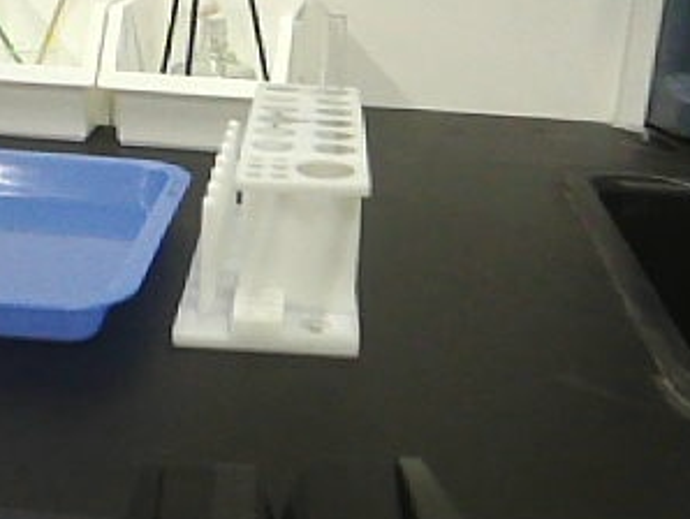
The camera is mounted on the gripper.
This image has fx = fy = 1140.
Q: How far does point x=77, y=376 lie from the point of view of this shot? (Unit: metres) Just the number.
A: 0.563
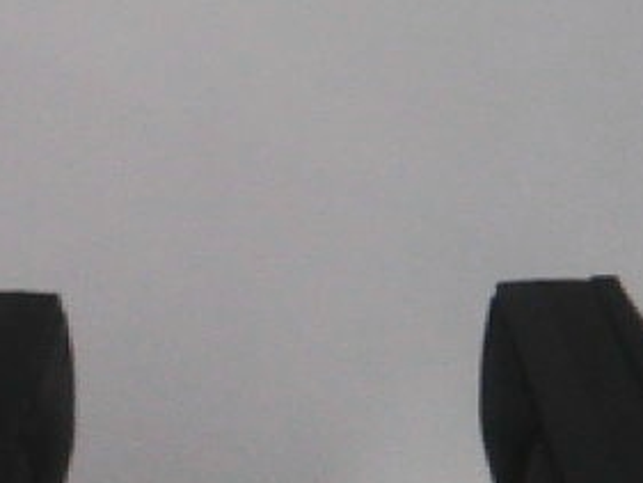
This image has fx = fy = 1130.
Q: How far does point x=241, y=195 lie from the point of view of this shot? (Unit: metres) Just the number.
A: 0.693
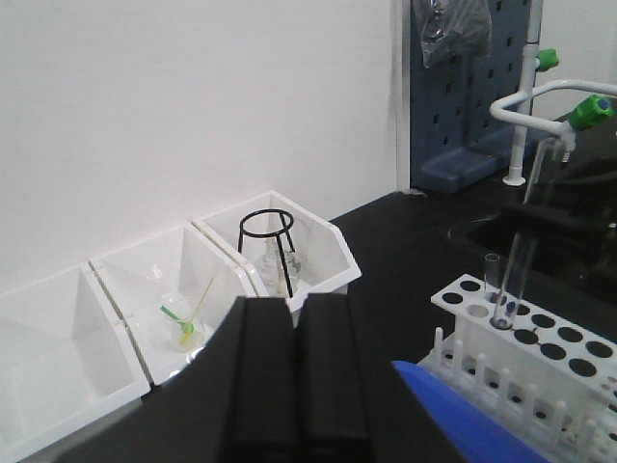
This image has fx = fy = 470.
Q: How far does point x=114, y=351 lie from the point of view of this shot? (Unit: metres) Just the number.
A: 0.580
